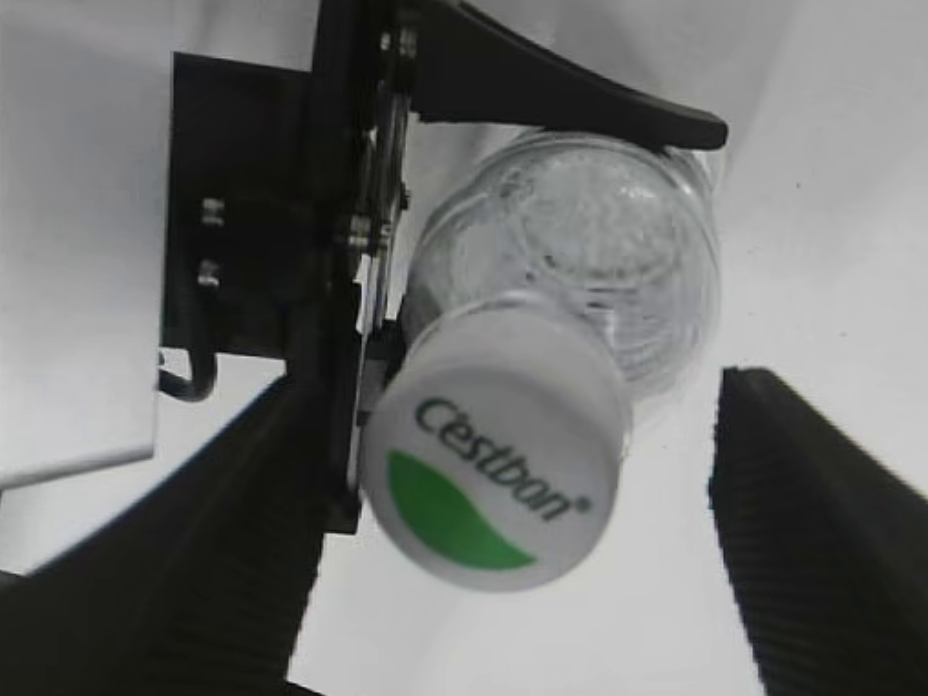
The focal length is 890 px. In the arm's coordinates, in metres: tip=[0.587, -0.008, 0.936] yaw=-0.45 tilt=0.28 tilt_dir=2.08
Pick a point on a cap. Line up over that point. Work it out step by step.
Cap: at (494, 474)
Where the gripper would land: (522, 439)
Offset right in the image: about 0.001 m
Offset up in the image: about 0.007 m (measured parallel to the ground, though from here the point appears below the landing spot)
Image right, in the arm's axes = (cos(yaw), sin(yaw)) = (cos(-0.45), sin(-0.45)) = (0.900, -0.435)
Image up, in the arm's axes = (-sin(yaw), cos(yaw)) = (0.435, 0.900)
Move = offset right * image right + offset up * image up = 0.001 * (0.900, -0.435) + 0.007 * (0.435, 0.900) = (0.004, 0.006) m
New position = tip + move = (0.587, -0.008) + (0.004, 0.006) = (0.591, -0.002) m
Length of the move = sqrt(0.004^2 + 0.006^2) = 0.007 m
Lined up before the move (within 0.02 m)? 0.007 < 0.02, so yes
